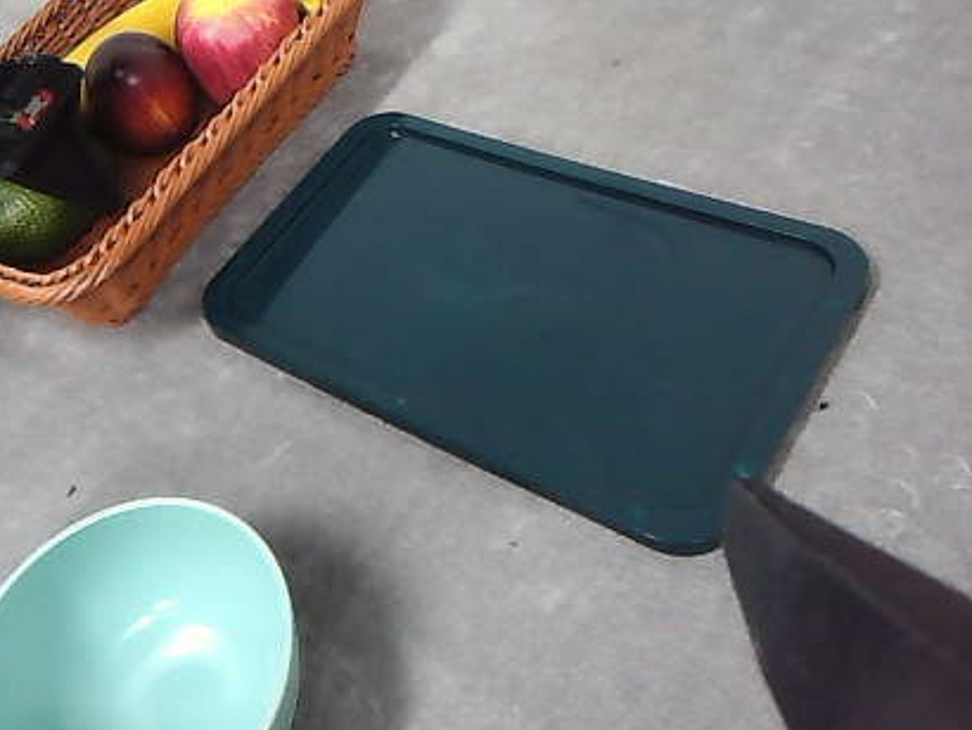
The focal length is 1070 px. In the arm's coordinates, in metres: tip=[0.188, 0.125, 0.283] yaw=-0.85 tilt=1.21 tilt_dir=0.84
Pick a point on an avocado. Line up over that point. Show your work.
Avocado: pixel (29, 219)
Going straight down, the gripper lands: below the picture
Offset right in the picture ≈ -0.221 m
Offset up in the picture ≈ 0.341 m
Picture right, in the arm's axes = (cos(yaw), sin(yaw)) = (cos(-0.85), sin(-0.85)) = (0.660, -0.751)
Picture up, in the arm's axes = (-sin(yaw), cos(yaw)) = (0.751, 0.660)
Move = offset right × picture right + offset up × picture up = -0.221 × (0.660, -0.751) + 0.341 × (0.751, 0.660) = (0.110, 0.391) m
Target = tip + move = (0.188, 0.125) + (0.110, 0.391) = (0.298, 0.516) m
Length of the move = √(0.110² + 0.391²) = 0.406 m
Lined up before moving (within 0.02 m)? 0.406 ≥ 0.02, so no
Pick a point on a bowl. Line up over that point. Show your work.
Bowl: pixel (124, 679)
Going straight down, the gripper lands: below the picture
Offset right in the picture ≈ -0.158 m
Offset up in the picture ≈ 0.116 m
Picture right, in the arm's axes = (cos(yaw), sin(yaw)) = (cos(-0.85), sin(-0.85)) = (0.660, -0.751)
Picture up, in the arm's axes = (-sin(yaw), cos(yaw)) = (0.751, 0.660)
Move = offset right × picture right + offset up × picture up = -0.158 × (0.660, -0.751) + 0.116 × (0.751, 0.660) = (-0.017, 0.195) m
Target = tip + move = (0.188, 0.125) + (-0.017, 0.195) = (0.171, 0.320) m
Length of the move = √((-0.017)² + 0.195²) = 0.196 m
Lined up before moving (within 0.02 m)? 0.196 ≥ 0.02, so no
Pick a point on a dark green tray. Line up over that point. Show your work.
Dark green tray: pixel (539, 311)
Going straight down, the gripper lands: below the picture
Offset right in the picture ≈ 0.019 m
Offset up in the picture ≈ 0.259 m
Picture right, in the arm's axes = (cos(yaw), sin(yaw)) = (cos(-0.85), sin(-0.85)) = (0.660, -0.751)
Picture up, in the arm's axes = (-sin(yaw), cos(yaw)) = (0.751, 0.660)
Move = offset right × picture right + offset up × picture up = 0.019 × (0.660, -0.751) + 0.259 × (0.751, 0.660) = (0.207, 0.157) m
Target = tip + move = (0.188, 0.125) + (0.207, 0.157) = (0.395, 0.282) m
Length of the move = √(0.207² + 0.157²) = 0.260 m
Lined up before moving (within 0.02 m)? 0.260 ≥ 0.02, so no
